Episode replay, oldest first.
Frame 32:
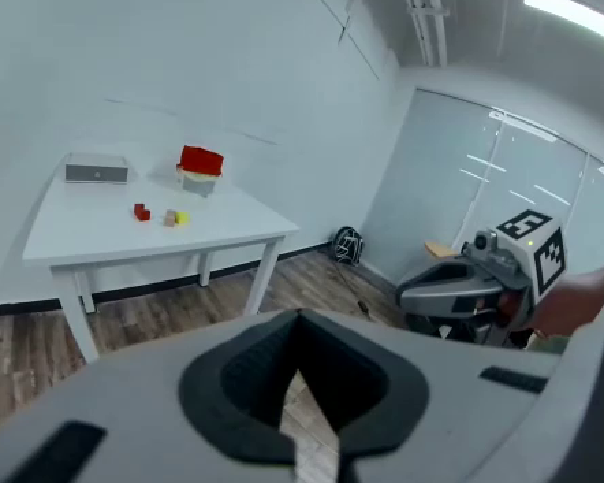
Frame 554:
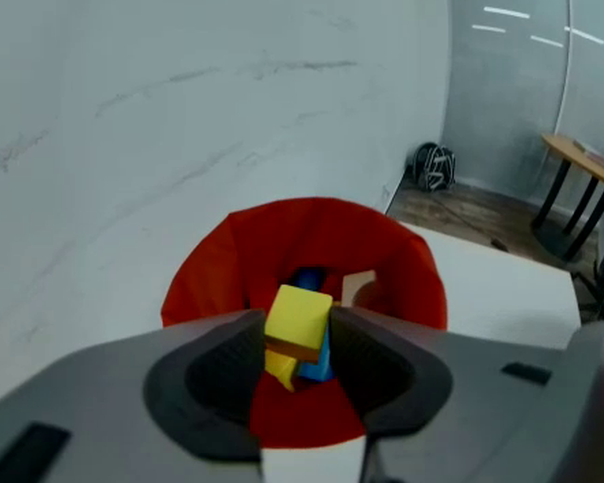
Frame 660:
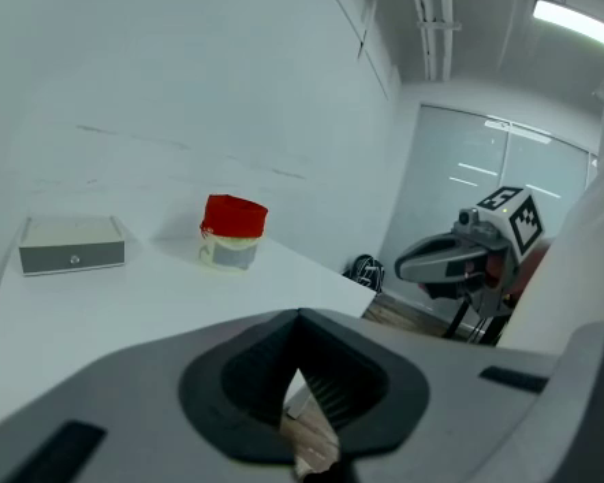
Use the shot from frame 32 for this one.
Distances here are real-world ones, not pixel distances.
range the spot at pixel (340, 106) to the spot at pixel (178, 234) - 5.6 feet
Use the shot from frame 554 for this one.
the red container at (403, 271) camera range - 0.5 feet
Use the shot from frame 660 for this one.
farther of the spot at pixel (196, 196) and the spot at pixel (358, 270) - The spot at pixel (358, 270)
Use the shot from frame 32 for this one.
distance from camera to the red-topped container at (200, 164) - 2.4 feet
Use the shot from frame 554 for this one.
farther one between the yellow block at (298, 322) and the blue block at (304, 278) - The blue block
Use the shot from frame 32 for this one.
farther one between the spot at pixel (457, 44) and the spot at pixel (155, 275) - The spot at pixel (457, 44)
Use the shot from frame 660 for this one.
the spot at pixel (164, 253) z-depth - 1.7 feet
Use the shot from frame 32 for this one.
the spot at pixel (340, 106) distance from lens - 5.1 feet
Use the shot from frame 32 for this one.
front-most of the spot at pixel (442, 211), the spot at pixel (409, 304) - The spot at pixel (409, 304)
